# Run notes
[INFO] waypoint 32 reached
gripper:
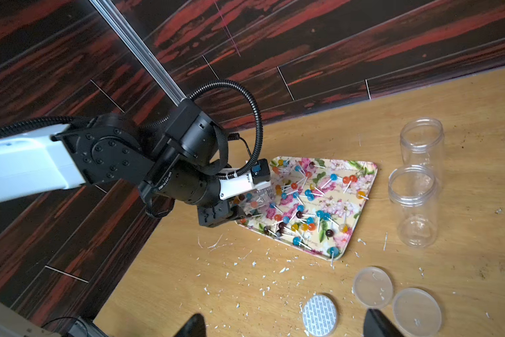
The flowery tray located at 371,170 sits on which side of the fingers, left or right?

right

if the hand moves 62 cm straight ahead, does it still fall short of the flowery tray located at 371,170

no

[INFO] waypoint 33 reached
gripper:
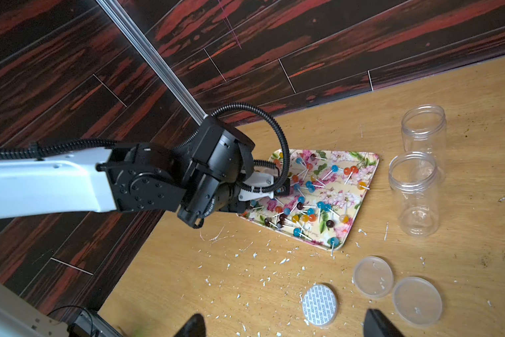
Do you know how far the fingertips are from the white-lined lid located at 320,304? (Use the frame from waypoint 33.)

approx. 26.4 cm

